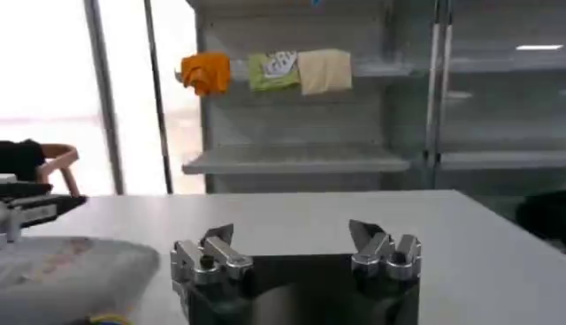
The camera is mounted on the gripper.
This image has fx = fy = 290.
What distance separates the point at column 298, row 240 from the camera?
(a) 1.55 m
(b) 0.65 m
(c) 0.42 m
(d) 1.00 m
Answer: (c)
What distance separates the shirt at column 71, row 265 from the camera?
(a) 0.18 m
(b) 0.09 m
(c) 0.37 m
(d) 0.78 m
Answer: (c)
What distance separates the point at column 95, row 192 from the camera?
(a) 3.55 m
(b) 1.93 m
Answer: (b)
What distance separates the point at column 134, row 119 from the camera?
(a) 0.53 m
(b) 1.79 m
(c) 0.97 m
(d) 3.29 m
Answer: (b)
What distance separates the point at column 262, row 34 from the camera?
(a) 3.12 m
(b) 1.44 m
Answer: (b)
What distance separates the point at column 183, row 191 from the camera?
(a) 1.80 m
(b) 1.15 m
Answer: (a)
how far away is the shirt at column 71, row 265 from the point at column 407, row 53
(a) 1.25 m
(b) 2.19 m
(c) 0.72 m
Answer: (a)
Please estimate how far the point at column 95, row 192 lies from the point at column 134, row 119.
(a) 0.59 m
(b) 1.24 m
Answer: (a)
